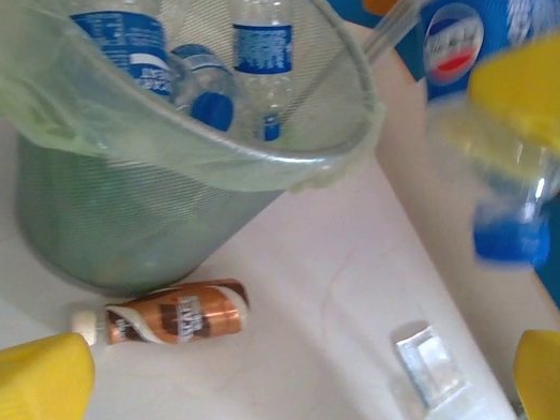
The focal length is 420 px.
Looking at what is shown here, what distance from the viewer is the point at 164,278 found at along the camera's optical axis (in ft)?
1.378

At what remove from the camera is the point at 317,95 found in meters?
0.395

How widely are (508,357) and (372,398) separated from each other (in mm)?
342

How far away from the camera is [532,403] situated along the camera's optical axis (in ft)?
0.285

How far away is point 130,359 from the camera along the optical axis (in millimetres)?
413

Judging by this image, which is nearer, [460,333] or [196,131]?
[196,131]

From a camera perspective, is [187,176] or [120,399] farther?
[120,399]

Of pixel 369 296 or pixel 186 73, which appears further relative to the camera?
pixel 369 296

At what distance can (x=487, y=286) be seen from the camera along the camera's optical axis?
0.745 m

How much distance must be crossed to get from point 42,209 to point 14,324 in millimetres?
111

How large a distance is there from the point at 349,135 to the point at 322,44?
0.138 metres

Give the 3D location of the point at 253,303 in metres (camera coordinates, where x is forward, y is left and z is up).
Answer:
(0.518, 0.032, -0.114)

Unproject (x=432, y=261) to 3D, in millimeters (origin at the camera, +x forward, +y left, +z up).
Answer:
(759, -277, -94)

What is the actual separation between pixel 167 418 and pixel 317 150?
0.302 metres

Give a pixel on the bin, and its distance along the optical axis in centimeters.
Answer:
(112,230), 32.4 centimeters

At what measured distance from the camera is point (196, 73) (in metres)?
0.363

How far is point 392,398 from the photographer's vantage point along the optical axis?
1.827ft

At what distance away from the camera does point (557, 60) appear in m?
0.128
